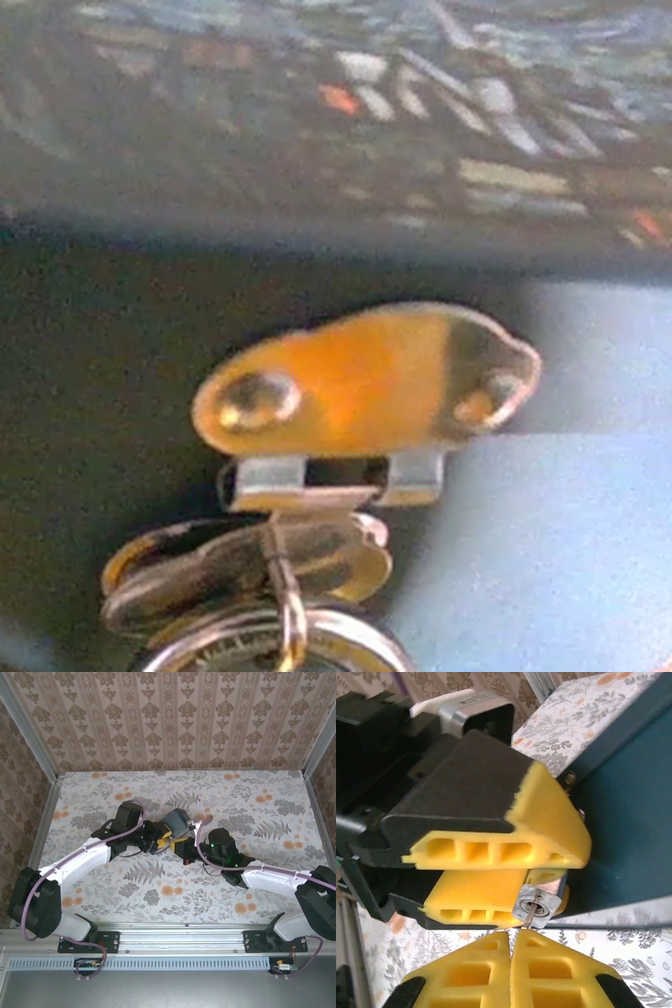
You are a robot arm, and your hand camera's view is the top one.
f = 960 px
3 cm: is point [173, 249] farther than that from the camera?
yes
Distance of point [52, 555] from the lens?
approx. 6.3 cm
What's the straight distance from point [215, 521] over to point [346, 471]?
approx. 1.0 cm
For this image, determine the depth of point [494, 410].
approx. 5.9 cm
